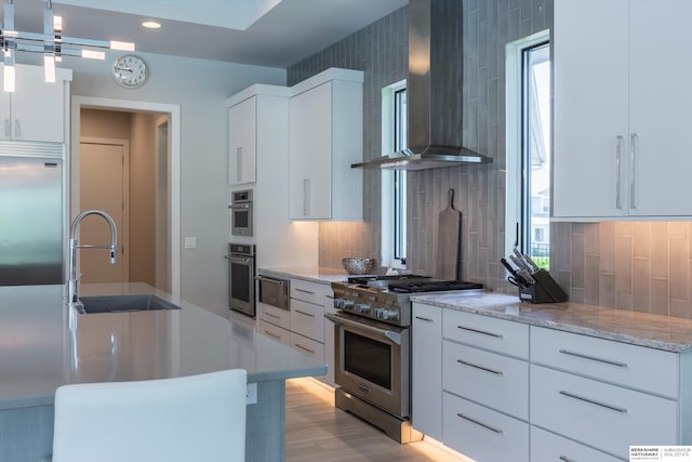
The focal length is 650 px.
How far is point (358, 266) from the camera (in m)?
4.910
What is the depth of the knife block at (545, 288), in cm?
322.7
